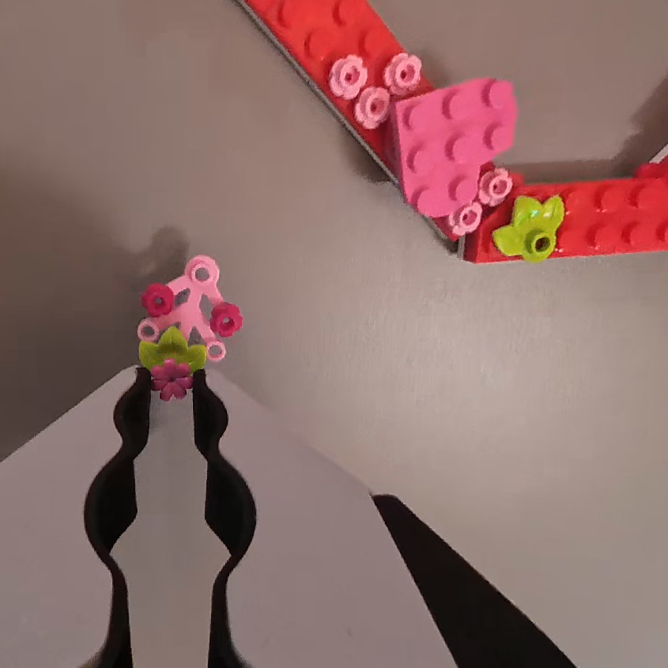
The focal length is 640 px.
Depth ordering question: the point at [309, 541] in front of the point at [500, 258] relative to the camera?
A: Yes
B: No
A: Yes
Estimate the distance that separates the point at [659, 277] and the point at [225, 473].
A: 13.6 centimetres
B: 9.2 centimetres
A: 13.6 centimetres
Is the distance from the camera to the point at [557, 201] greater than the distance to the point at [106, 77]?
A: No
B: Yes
B: Yes
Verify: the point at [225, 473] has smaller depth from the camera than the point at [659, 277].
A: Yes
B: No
A: Yes
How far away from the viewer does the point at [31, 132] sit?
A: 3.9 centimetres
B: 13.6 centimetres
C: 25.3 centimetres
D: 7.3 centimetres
B: 13.6 centimetres
